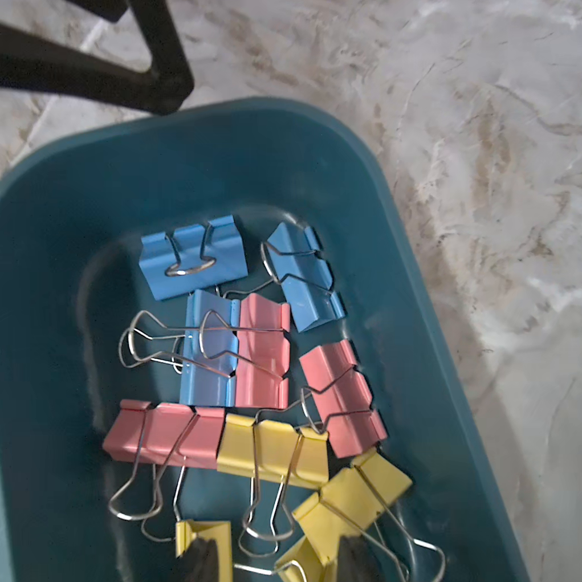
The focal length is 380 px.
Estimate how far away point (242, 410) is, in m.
0.192
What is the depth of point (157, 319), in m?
0.202
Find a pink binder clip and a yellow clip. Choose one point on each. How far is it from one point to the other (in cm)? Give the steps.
Pink binder clip: pixel (260, 384), depth ≈ 18.8 cm
Yellow clip: pixel (276, 434), depth ≈ 18.5 cm
Gap in the image plane ≈ 2.3 cm
Depth gap = 18.8 - 18.5 = 0.3 cm
Total distance = sqrt(gap in the image plane^2 + depth gap^2) = sqrt(2.3^2 + 0.3^2) = 2.3 cm
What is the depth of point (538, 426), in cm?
20.7
